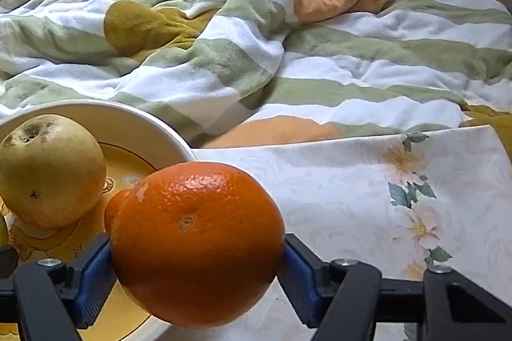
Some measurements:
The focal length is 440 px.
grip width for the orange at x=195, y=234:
48 mm
